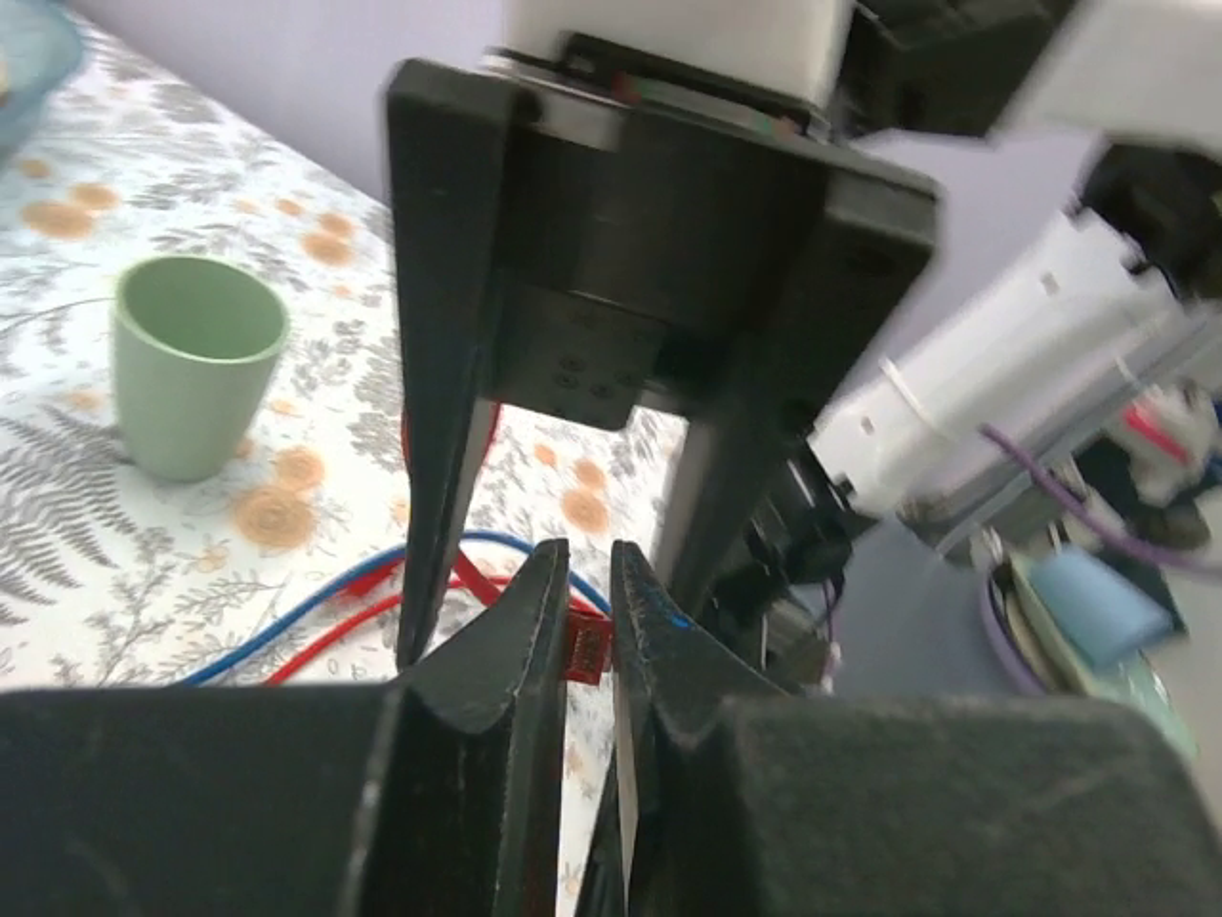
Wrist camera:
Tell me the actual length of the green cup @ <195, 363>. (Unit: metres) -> It measures roughly 0.119 meters.
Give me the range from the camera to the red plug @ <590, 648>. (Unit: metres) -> The red plug @ <590, 648> sits about 0.144 meters away.
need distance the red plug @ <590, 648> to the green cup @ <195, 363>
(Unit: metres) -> Looks like 0.272 meters.
